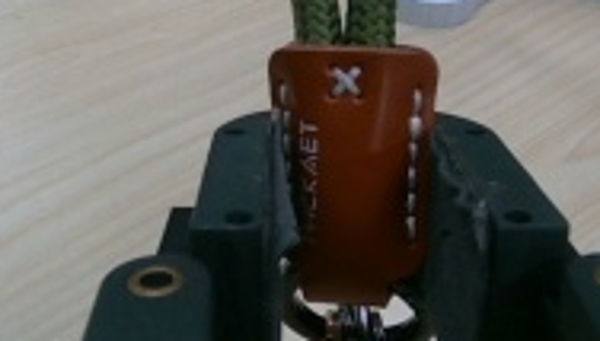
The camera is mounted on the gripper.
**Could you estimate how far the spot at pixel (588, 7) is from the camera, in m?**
~0.376 metres

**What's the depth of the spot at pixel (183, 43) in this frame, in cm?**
~32.7 centimetres

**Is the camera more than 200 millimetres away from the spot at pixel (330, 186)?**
no

